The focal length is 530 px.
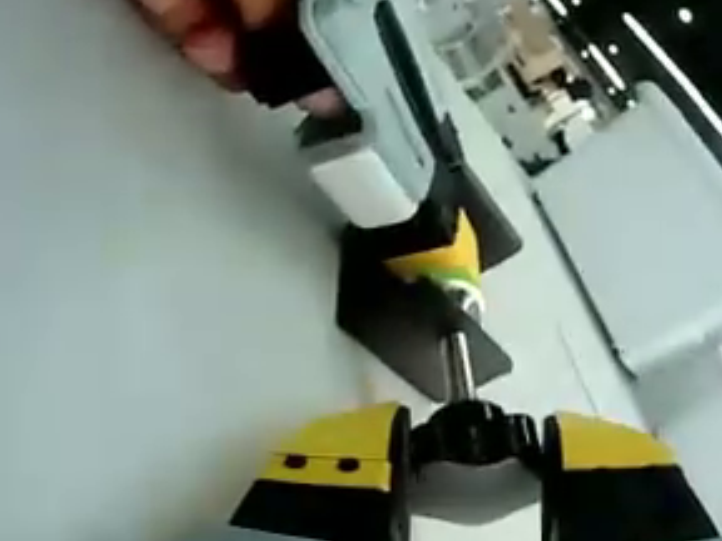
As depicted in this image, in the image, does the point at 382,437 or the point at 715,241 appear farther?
the point at 715,241

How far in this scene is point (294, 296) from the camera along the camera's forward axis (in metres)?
0.15

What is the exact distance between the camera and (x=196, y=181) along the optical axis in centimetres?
13.3

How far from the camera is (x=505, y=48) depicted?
303.4 centimetres

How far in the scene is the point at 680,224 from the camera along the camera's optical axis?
0.65 meters

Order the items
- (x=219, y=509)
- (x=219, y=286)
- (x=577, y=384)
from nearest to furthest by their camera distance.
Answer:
(x=219, y=509) → (x=219, y=286) → (x=577, y=384)

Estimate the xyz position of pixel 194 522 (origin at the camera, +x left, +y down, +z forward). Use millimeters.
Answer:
(32, 46, 84)

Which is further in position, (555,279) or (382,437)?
(555,279)

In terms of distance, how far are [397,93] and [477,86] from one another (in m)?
3.28

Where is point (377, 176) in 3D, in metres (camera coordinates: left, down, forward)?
(-0.004, -0.025, 0.139)

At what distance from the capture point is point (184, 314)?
0.359 ft

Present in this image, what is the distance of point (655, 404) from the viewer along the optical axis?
0.72 meters

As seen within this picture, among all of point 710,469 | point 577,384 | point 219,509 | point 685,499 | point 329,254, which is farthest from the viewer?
point 710,469

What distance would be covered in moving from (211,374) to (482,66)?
10.942 feet

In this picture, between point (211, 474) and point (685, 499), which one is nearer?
point (685, 499)

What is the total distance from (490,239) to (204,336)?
0.12 metres

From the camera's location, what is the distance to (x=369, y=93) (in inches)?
5.01

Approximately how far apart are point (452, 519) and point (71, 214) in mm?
104

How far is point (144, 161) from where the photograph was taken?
0.386 ft

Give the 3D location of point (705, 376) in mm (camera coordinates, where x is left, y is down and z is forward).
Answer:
(-497, 187, 666)

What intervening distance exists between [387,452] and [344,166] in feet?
0.25

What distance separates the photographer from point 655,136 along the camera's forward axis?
0.70 meters

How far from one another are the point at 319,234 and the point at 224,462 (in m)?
0.10
